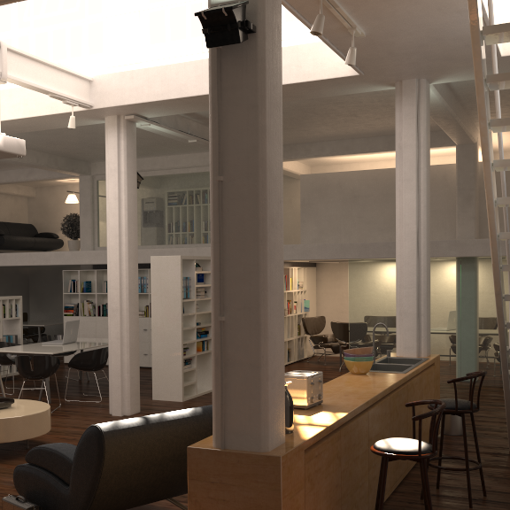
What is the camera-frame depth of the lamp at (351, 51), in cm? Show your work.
Edge pixels: (353, 32), (345, 63)
Real size parallel to the image plane ≈ 35.5 cm
Size in pixels = √((353 - 345)² + (63 - 32)²) = 32 px
Focal length ≈ 790 px
Distance = focal length · real size / size in pixels = 790 · 35.5 / 32 = 876.4 cm
